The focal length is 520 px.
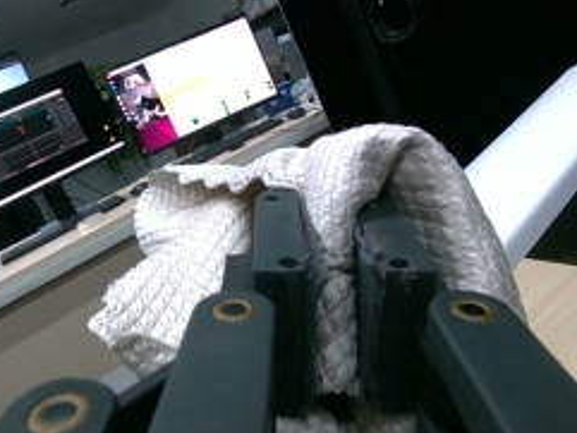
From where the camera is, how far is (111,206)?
1756 mm

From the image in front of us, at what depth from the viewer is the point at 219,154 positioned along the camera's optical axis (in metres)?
1.881

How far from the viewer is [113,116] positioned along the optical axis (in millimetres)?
1950

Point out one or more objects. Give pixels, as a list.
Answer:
- cloth (204, 238)

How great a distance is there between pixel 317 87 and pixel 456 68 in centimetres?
39.1

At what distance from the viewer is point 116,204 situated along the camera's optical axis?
1757mm

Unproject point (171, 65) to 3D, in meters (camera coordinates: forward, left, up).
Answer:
(1.963, 0.452, 0.580)

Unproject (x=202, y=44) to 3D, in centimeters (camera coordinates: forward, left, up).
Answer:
(198.5, 33.6, 67.1)

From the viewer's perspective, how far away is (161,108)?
77.82 inches

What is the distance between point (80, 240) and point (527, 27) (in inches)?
52.03

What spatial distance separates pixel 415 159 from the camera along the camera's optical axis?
0.099m

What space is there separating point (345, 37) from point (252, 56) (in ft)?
2.075

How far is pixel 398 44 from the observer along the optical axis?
57.80 inches

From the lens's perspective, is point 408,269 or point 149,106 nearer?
point 408,269

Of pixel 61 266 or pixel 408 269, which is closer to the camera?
pixel 408 269

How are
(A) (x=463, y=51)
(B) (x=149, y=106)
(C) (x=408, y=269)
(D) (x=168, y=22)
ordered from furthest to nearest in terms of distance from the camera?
(D) (x=168, y=22), (B) (x=149, y=106), (A) (x=463, y=51), (C) (x=408, y=269)

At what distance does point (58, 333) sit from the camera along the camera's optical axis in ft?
4.989

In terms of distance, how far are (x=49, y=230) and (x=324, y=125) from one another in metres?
1.014
